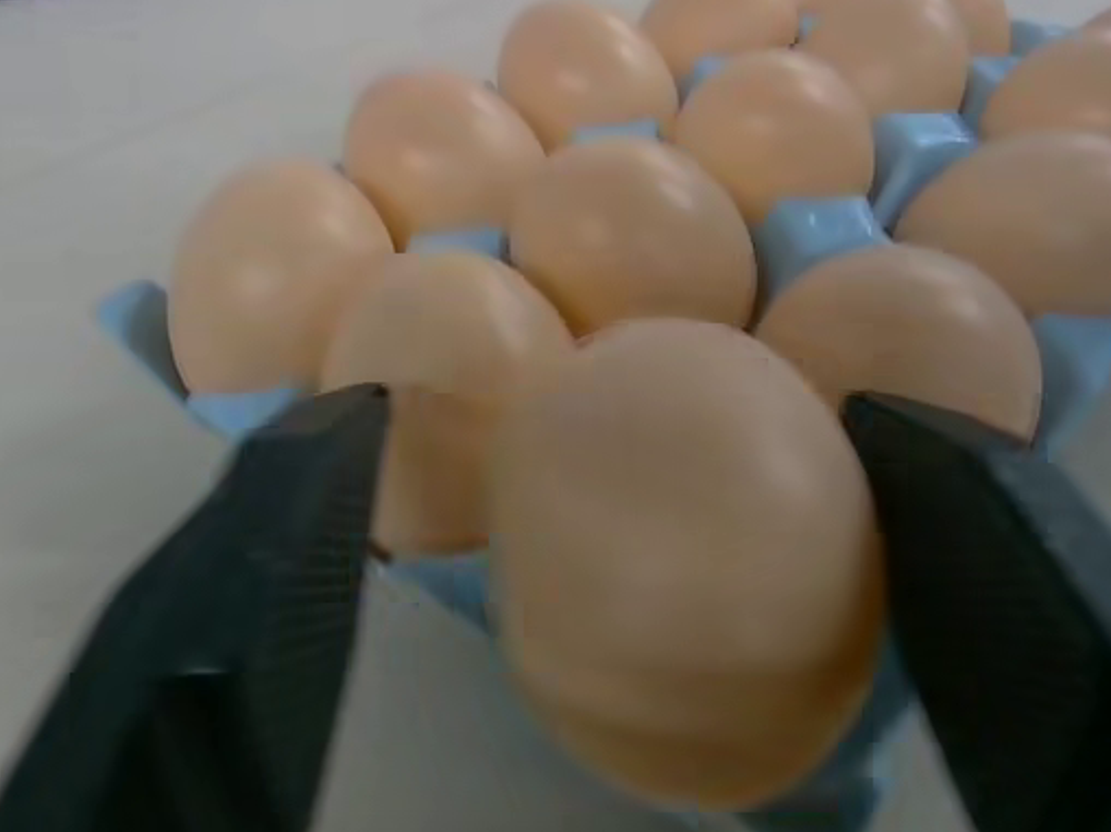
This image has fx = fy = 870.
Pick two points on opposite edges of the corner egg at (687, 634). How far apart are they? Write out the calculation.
Actual size ≈ 4.6 cm
Endpoints: (687, 322), (687, 804)
Apparent size = 804 - 322 = 482 px
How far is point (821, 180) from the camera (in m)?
0.152
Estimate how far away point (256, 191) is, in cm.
14.1
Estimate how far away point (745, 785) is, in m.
0.078
